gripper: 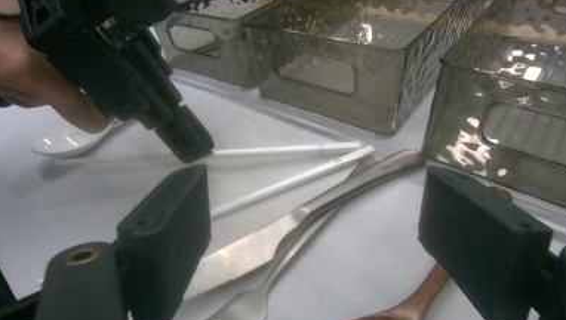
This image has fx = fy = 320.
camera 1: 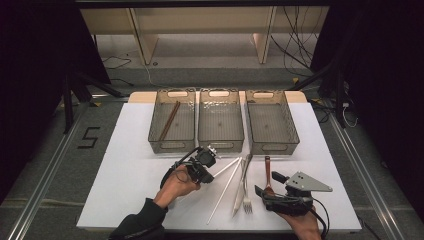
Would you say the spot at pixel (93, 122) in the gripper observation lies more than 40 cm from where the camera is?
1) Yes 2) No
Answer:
2
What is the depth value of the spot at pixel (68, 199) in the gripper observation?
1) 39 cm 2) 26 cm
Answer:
2
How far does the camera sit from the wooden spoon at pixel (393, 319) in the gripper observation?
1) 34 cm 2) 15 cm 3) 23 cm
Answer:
2
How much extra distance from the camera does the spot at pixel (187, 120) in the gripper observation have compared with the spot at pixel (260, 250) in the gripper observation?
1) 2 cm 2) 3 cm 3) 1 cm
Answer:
2
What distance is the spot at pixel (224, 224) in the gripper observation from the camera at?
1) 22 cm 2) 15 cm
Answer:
1
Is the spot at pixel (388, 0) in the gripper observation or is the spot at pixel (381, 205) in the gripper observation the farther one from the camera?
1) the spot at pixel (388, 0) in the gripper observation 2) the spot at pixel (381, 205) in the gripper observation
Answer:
1
